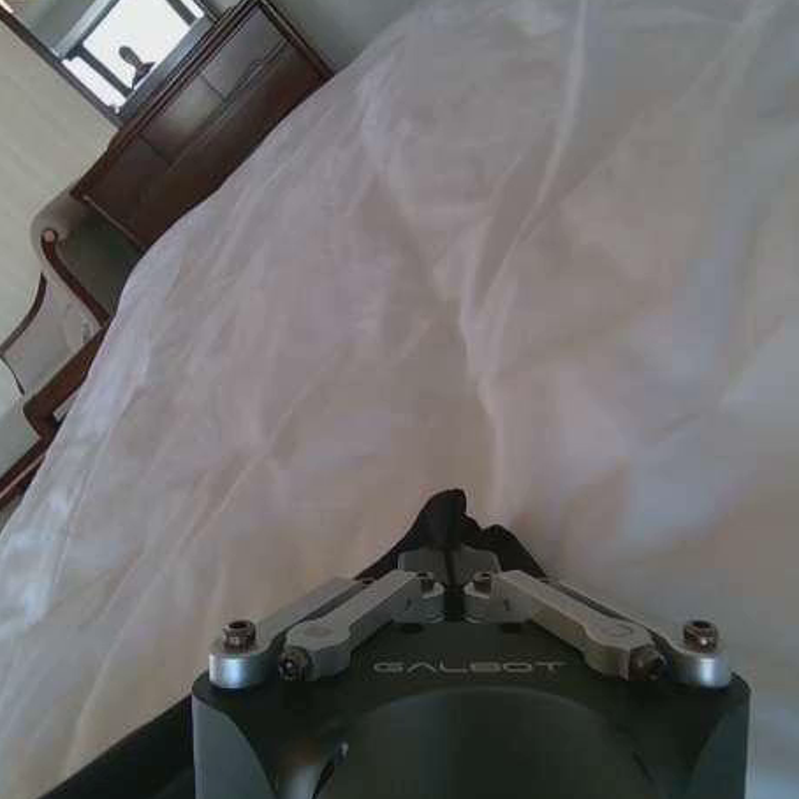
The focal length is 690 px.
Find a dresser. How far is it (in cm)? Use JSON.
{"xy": [252, 69], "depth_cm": 271.8}
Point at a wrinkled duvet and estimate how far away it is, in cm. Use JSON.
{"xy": [613, 257], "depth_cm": 32.0}
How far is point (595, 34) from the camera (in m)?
0.53
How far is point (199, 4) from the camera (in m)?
2.93
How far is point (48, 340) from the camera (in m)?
3.55
